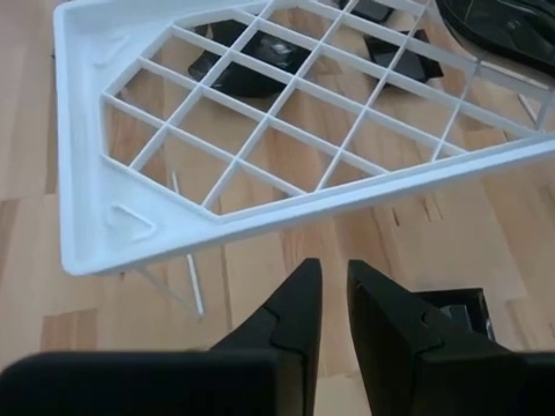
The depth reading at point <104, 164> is fifteen centimetres.
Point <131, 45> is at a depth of eighteen centimetres.
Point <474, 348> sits six centimetres from the camera.
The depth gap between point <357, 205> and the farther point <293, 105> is twenty centimetres.
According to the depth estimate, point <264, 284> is twenty-eight centimetres from the camera.
